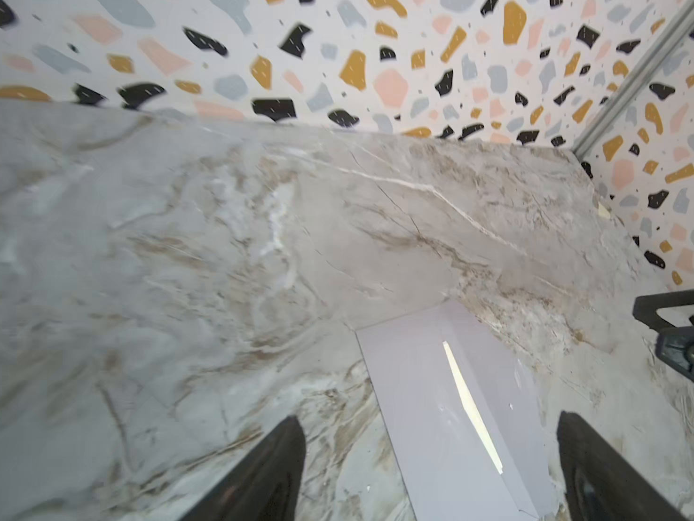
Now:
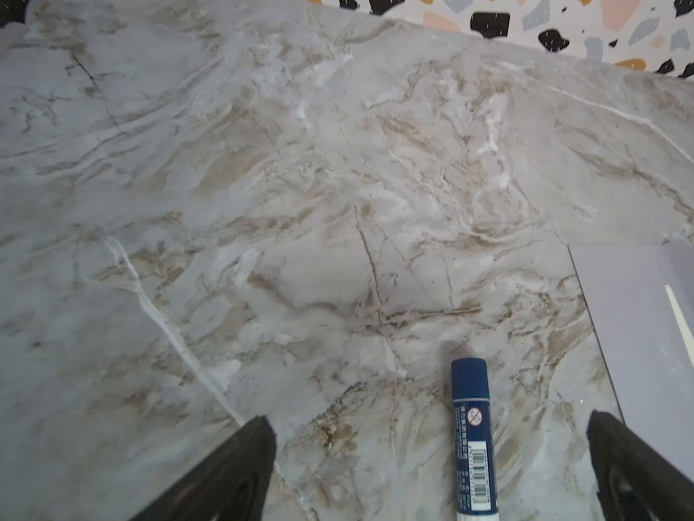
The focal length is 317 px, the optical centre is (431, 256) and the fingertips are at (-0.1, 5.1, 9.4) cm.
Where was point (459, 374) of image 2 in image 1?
out of view
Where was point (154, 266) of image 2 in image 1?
out of view
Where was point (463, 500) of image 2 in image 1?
out of view
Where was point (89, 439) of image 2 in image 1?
out of view
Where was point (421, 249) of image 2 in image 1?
[188, 386]
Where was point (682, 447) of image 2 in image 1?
[456, 491]
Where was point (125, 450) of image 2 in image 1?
out of view
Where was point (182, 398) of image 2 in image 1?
out of view
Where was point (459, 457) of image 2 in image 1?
out of view
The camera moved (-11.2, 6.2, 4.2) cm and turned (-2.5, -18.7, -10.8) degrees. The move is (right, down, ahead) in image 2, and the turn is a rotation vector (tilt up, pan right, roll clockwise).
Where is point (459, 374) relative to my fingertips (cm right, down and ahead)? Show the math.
Match in image 1: out of view, so can't triangulate
Estimated depth ≈ 21.5 cm
Right of the camera ≈ 1.9 cm
Down from the camera ≈ 7.5 cm
Offset = (right, down, depth) − fingertips = (1.9, 7.5, 21.5) − (-0.1, 5.1, 9.4) = (2.0, 2.4, 12.1) cm
Would the fingertips close on that exact spot? no
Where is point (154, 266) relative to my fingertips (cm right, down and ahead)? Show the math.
Match in image 1: out of view, so can't triangulate
Estimated depth ≈ 23.1 cm
Right of the camera = (x − centre x) × depth / focal length = (154 − 431) × 23.1 / 317 = -20.2 cm
Down from the camera = (y − centre y) × depth / focal length = (266 − 256) × 23.1 / 317 = 0.7 cm
Offset = (right, down, depth) − fingertips = (-20.2, 0.7, 23.1) − (-0.1, 5.1, 9.4) = (-20.1, -4.4, 13.7) cm
Would the fingertips close on that exact spot? no
